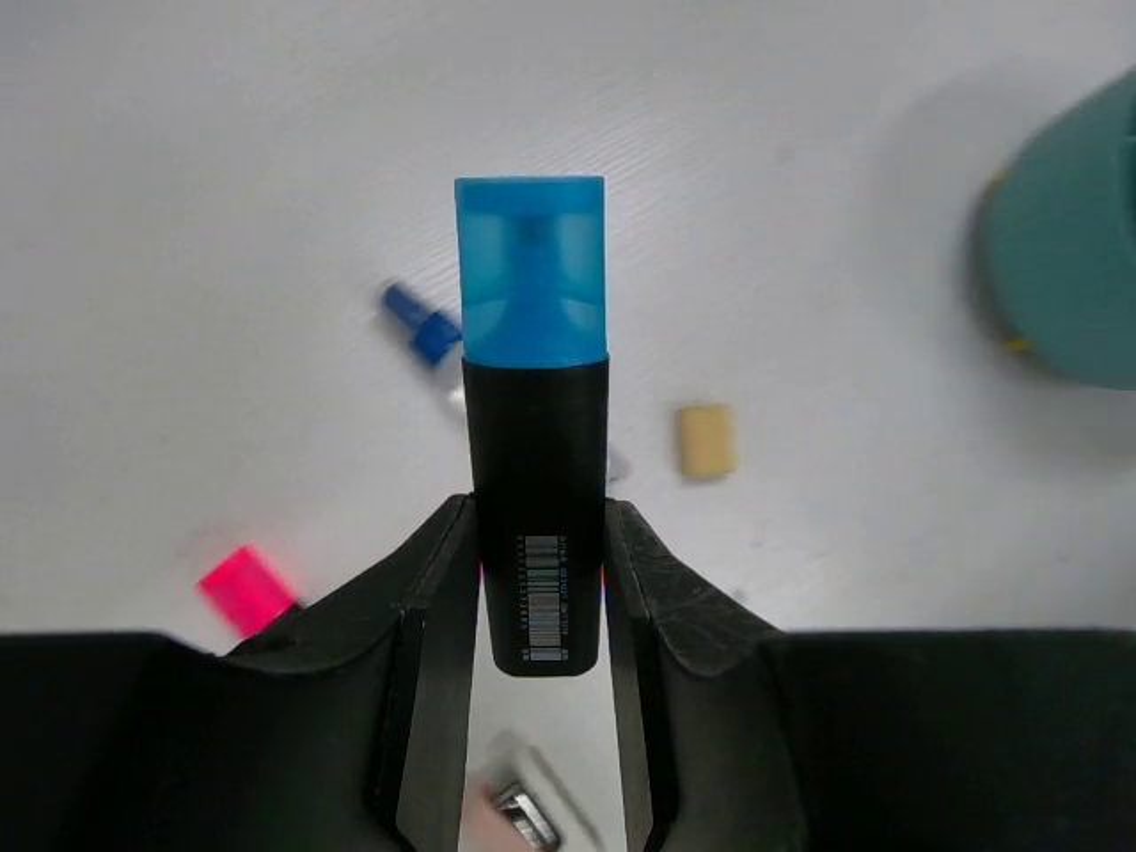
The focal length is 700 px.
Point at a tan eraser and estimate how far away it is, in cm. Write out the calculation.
Pixel: (703, 425)
Edges: (704, 407), (710, 476)
Size in pixels = √((710 - 704)² + (476 - 407)²) = 69 px
Actual size ≈ 3.2 cm
Depth = focal length × actual size / size in pixels = 700 × 3.2 / 69 = 32.5 cm
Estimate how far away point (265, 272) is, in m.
0.30
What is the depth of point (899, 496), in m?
0.35
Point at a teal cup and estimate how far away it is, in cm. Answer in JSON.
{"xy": [1058, 217], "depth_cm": 29.5}
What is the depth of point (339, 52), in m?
0.32
